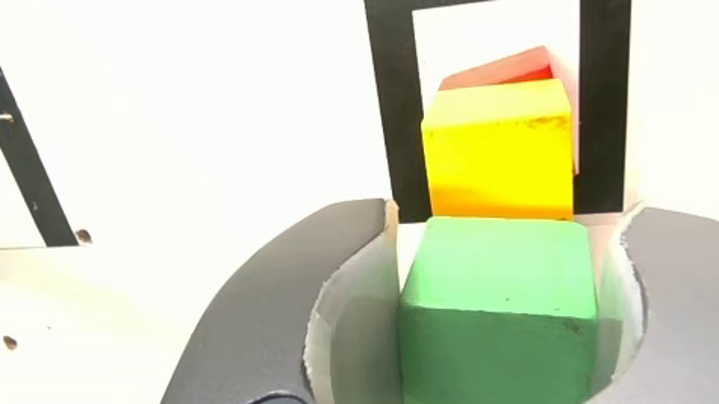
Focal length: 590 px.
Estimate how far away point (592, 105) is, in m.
0.230
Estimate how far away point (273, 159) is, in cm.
26.4
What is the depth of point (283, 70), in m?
0.244
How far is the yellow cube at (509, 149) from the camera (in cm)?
16.1
